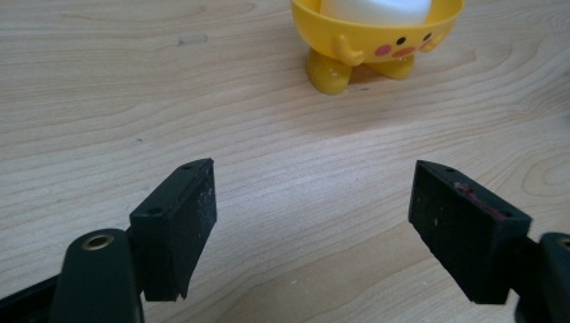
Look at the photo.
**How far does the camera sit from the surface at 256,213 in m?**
roughly 0.150 m

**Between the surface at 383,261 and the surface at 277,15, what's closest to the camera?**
the surface at 383,261

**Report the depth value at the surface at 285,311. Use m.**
roughly 0.128 m

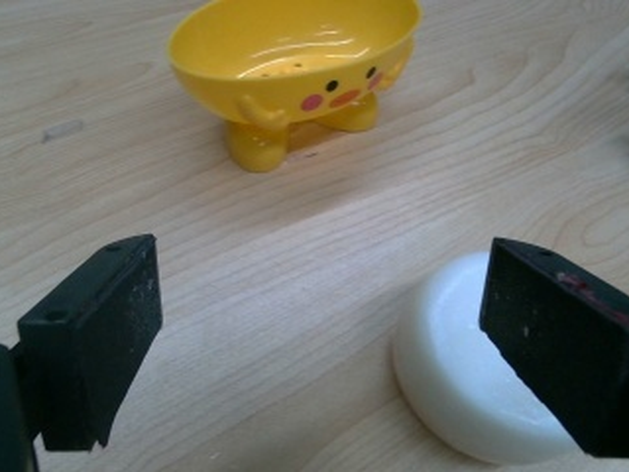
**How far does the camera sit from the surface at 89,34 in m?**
roughly 0.267 m

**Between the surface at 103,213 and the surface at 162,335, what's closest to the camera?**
the surface at 162,335

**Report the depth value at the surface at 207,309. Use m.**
roughly 0.166 m

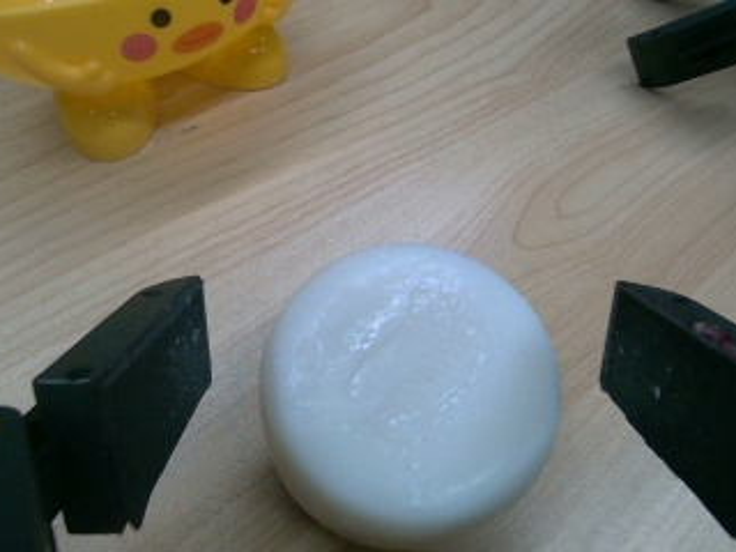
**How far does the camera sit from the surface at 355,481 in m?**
roughly 0.090 m

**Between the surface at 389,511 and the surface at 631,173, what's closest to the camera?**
the surface at 389,511

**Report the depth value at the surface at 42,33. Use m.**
roughly 0.125 m

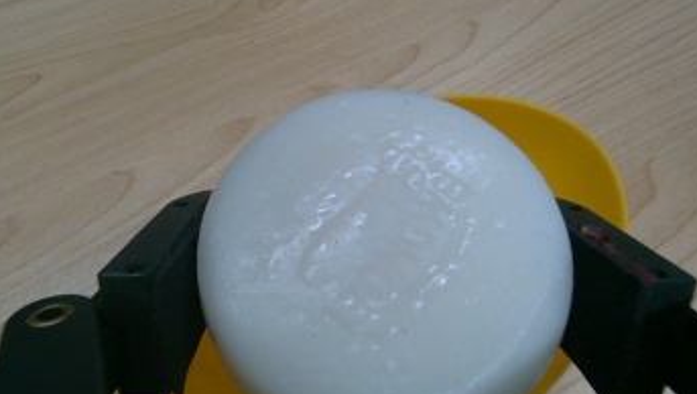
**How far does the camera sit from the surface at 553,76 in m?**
roughly 0.201 m

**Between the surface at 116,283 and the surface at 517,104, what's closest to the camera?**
the surface at 116,283

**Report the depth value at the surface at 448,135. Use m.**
roughly 0.080 m

